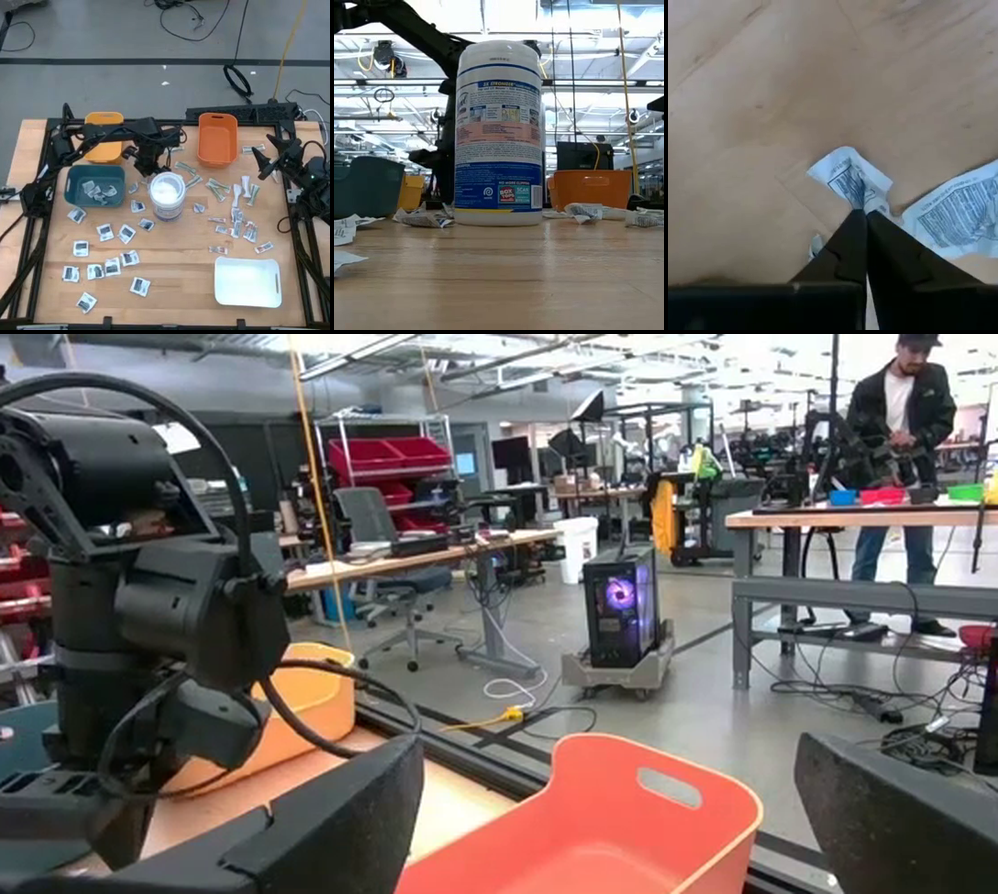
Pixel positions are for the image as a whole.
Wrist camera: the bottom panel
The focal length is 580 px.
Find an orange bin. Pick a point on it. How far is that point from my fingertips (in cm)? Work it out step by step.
Where the fingertips would meet: pixel (607, 755), depth ≈ 10.9 cm
Orange bin: pixel (577, 857), depth ≈ 37.4 cm
Forward = object depth - fingertip depth = 37.4 - 10.9 = 26.5 cm
Right of the fingertips ≈ 0.6 cm
Down from the fingertips ≈ 11.1 cm
Distance = √(forward² + right² + down²) = √(26.5² + 0.6² + 11.1²) = 28.7 cm
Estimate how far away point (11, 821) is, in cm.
27.7
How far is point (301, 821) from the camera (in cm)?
7.0
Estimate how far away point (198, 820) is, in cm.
46.4
